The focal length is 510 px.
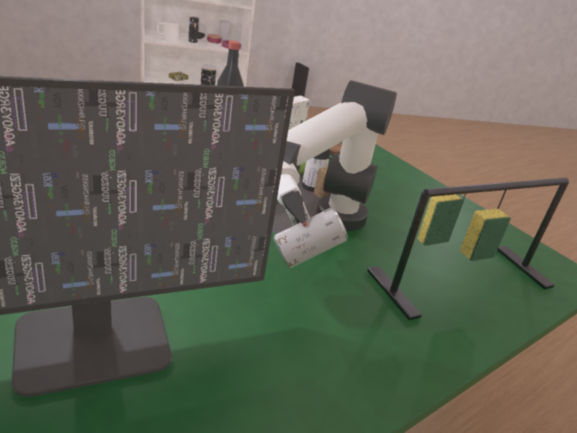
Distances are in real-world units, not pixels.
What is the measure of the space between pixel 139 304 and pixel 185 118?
38.2 centimetres

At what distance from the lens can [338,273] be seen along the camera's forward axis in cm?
108.0

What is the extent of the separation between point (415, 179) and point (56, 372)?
1.137 metres

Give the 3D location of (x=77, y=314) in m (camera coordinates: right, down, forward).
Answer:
(-0.321, 0.150, 0.791)

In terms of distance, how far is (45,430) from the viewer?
687 mm

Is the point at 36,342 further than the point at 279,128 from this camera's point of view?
Yes

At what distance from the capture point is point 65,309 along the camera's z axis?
0.864 m

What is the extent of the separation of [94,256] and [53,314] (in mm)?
190

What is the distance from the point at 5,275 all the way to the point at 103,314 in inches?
6.23

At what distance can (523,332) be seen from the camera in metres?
1.005

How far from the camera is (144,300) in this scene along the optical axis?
0.911 m

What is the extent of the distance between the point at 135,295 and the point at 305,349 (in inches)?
11.75

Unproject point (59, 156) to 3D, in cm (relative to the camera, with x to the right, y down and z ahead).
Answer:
(-28.2, -7.4, 64.1)

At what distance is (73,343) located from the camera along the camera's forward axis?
0.806m

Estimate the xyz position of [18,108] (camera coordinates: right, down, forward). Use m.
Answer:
(-0.307, -0.123, 0.595)

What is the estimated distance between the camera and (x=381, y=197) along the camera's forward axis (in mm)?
1416

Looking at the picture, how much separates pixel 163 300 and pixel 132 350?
13.6 centimetres

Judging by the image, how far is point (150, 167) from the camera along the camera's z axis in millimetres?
693

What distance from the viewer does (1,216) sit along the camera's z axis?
65.6 cm
